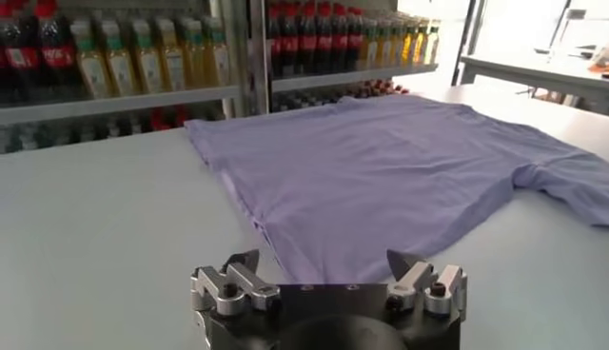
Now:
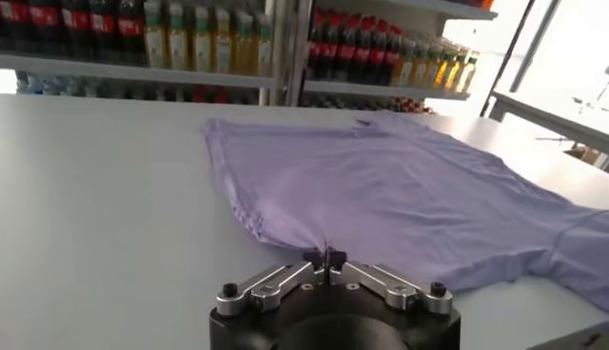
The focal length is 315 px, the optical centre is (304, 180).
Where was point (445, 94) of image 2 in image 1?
[414, 69]
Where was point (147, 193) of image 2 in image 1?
[124, 276]
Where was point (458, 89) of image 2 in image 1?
[425, 62]
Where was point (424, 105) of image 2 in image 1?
[394, 83]
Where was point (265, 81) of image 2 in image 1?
[227, 90]
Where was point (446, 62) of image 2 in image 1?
[410, 35]
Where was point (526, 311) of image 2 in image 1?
out of view
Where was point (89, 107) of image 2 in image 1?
[21, 166]
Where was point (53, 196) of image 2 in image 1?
out of view
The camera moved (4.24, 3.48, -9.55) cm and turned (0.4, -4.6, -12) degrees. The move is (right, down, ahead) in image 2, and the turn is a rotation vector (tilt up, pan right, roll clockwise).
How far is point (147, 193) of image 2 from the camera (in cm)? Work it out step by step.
Match in image 1: (124, 276)
Lens distortion: small
Without the rotation = (124, 276) rotated by (-0.4, 4.6, 12) degrees = (140, 239)
Parallax in y = 239 - 193 = 46 px
Pixels from centre = 239 - 180 = 59 px
Depth = (focal length · move down - pixels from centre · move ahead) / parallax = (315 · 3.48 - 59 · (-9.55)) / 46 = (1096.2 - (-563.45)) / 46 = 1659.65 / 46 = 36.1 cm
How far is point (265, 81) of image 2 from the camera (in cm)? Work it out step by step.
Match in image 1: (227, 90)
Lens distortion: small
Without the rotation = (227, 90) rotated by (-0.4, 4.6, 12) degrees = (273, 82)
Parallax in x = 273 - 265 = 8 px, too small to triangulate
Depth by eye ≈ 113.8 cm
